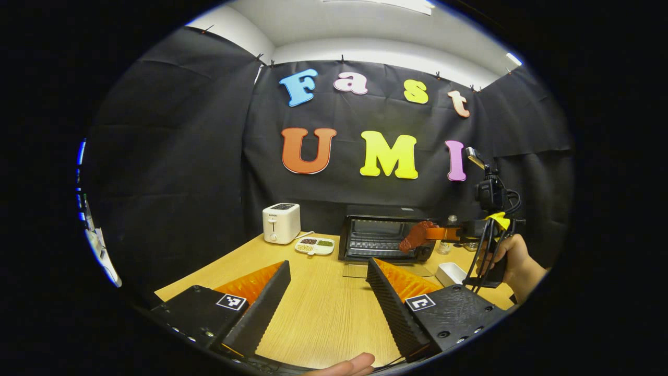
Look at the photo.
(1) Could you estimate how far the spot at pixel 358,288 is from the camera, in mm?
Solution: 373 millimeters
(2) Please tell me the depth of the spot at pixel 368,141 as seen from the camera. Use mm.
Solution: 850 millimeters
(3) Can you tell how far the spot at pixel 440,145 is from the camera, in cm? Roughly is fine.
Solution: 82 centimeters
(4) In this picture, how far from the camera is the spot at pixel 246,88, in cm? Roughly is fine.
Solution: 65 centimeters
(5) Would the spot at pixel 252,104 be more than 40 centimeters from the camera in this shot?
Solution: Yes
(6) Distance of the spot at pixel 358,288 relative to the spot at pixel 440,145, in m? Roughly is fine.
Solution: 0.95 meters
